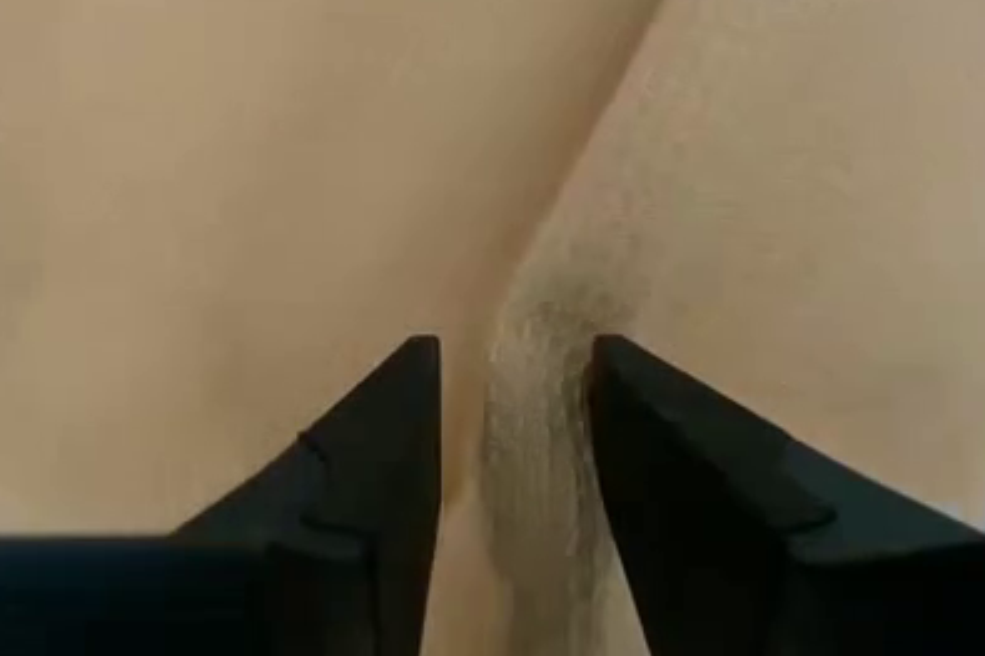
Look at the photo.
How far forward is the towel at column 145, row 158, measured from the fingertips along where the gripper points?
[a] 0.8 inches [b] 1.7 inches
b
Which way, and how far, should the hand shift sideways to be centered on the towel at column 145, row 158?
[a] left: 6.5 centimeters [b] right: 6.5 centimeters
a
